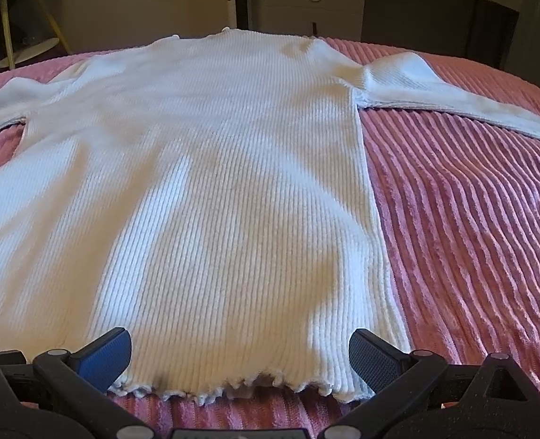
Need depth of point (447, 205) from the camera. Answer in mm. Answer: 298 millimetres.
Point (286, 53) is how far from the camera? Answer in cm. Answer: Maybe 49.1 centimetres.
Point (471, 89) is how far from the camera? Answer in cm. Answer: That's 45.4 centimetres.
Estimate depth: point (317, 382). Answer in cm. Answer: Somewhere near 16.7 centimetres.
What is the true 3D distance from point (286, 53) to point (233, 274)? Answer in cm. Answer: approx 38.4 centimetres
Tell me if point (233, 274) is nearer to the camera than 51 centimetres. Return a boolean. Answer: True
